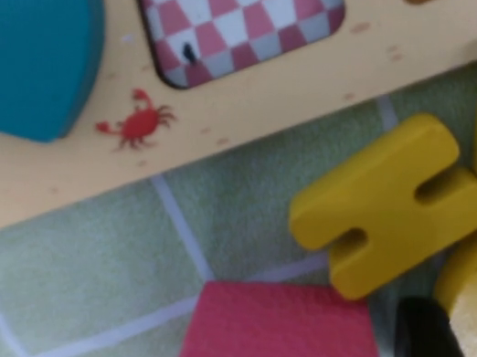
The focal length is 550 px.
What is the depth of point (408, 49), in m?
0.099
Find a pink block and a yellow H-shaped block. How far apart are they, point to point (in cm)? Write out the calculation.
Pink block: pixel (279, 350), depth ~ 9.7 cm
Yellow H-shaped block: pixel (394, 207), depth ~ 10.2 cm
Gap in the image plane ~ 3.3 cm
Depth gap = 10.2 - 9.7 = 0.5 cm
Total distance = sqrt(gap in the image plane**2 + depth gap**2) = sqrt(3.3**2 + 0.5**2) = 3.3 cm
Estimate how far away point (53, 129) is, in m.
0.102
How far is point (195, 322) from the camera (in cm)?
10.5
